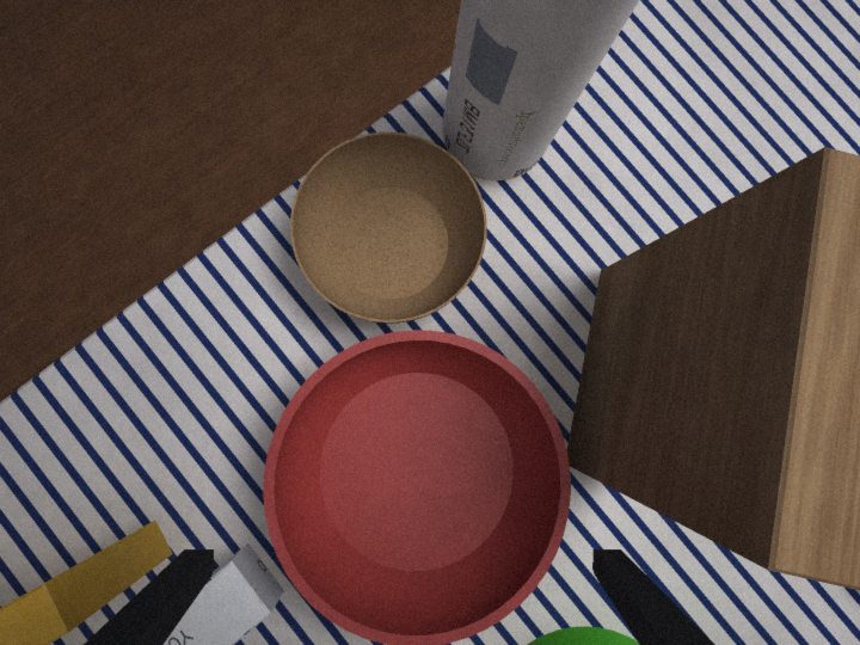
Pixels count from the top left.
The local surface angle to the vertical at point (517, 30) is 0°.
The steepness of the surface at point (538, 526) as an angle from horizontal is 70°.
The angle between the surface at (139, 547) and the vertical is 0°.
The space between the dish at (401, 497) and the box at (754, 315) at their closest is 0.009m.
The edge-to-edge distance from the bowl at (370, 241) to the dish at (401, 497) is 0.005m.
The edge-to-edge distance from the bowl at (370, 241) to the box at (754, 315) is 0.061m.
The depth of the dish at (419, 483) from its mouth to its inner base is 0.028m.
